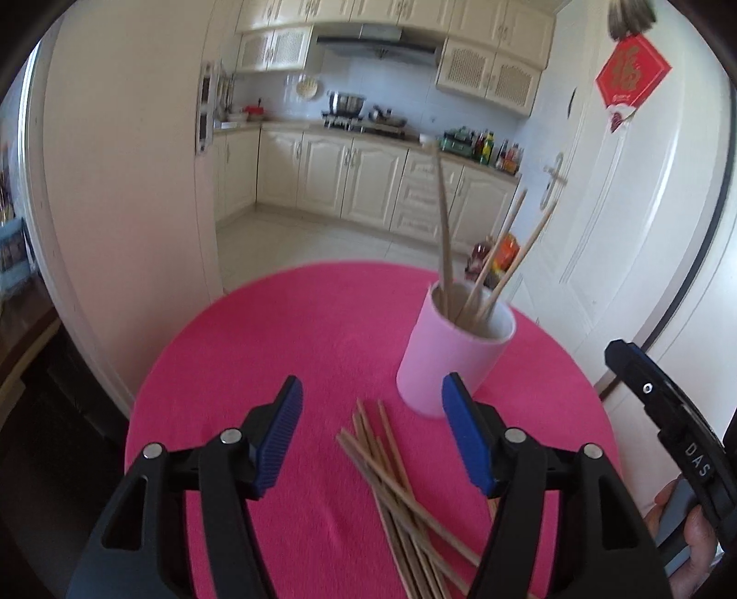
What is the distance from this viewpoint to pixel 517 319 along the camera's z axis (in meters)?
0.417

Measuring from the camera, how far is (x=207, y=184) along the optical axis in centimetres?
35.8

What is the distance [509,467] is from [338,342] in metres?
0.260

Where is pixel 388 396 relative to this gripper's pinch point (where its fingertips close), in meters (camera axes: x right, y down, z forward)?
(0.017, 0.051, 0.138)

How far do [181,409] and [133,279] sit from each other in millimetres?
195

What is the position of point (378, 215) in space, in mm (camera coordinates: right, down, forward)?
(55, -726, 2141)

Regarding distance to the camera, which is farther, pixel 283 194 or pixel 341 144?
pixel 283 194

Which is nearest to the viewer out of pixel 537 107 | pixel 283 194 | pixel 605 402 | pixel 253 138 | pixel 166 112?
pixel 166 112

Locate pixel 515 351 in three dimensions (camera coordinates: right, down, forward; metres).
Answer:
(0.200, 0.060, 0.355)

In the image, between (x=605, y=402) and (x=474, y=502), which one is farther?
(x=605, y=402)

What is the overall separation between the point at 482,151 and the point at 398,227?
915 mm

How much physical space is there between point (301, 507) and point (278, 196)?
2463mm

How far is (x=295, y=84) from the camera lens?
2.005 m

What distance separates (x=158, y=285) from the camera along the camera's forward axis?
0.318 m

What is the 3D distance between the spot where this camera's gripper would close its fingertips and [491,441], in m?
0.069

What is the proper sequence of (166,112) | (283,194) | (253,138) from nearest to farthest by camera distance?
(166,112)
(253,138)
(283,194)

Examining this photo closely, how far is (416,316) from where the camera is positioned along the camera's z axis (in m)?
0.373

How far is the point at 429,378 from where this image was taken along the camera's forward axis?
0.745 feet

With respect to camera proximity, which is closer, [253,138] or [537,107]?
[537,107]

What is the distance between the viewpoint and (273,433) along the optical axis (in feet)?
0.257

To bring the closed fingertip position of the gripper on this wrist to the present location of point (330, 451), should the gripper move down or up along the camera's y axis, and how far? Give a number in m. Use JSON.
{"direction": "down", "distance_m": 0.084}

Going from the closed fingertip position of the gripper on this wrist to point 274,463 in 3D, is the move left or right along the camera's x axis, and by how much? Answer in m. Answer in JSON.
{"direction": "left", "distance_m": 0.030}

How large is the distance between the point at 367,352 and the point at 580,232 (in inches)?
29.25

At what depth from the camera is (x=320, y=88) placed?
6.579 feet

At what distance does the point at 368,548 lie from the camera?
15.2cm

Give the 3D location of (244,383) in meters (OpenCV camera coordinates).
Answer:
(-0.121, 0.071, 0.245)

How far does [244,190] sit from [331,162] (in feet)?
2.529
